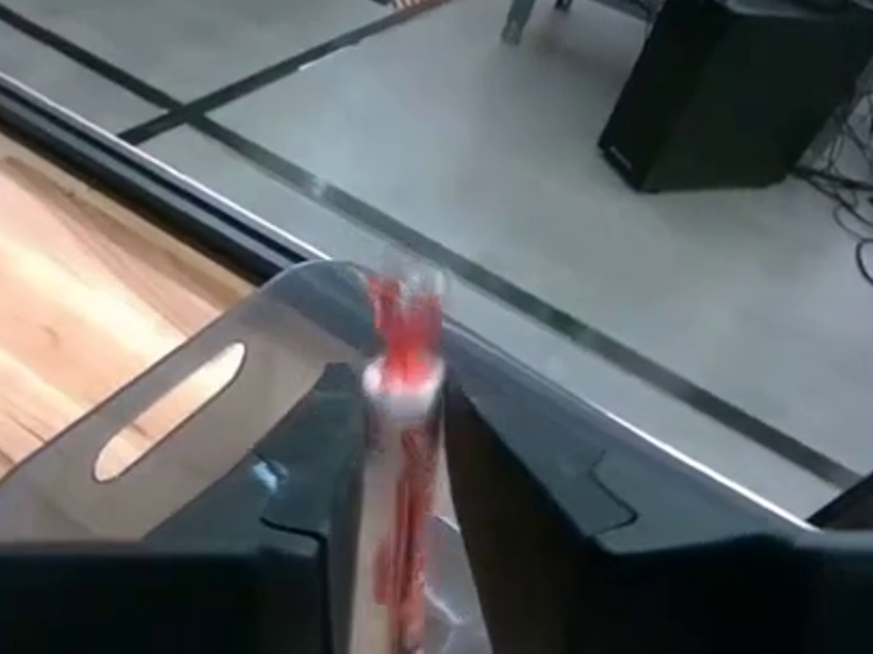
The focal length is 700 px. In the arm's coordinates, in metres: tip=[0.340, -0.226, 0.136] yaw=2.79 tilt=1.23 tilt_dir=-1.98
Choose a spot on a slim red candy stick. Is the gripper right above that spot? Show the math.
Slim red candy stick: pixel (402, 434)
Where the gripper would land: (421, 399)
Error right in the image ≈ -0.003 m
Error up in the image ≈ -0.006 m
Image right, in the arm's axes = (cos(yaw), sin(yaw)) = (cos(2.79), sin(2.79)) = (-0.939, 0.344)
Image up, in the arm's axes = (-sin(yaw), cos(yaw)) = (-0.344, -0.939)
Move = error right × image right + error up × image up = -0.003 × (-0.939, 0.344) + (-0.006) × (-0.344, -0.939) = (0.005, 0.005) m
New position = tip + move = (0.340, -0.226) + (0.005, 0.005) = (0.345, -0.221) m
Length of the move = √(0.005² + 0.005²) = 0.007 m
Lined up (within 0.02 m)? 0.007 < 0.02, so yes
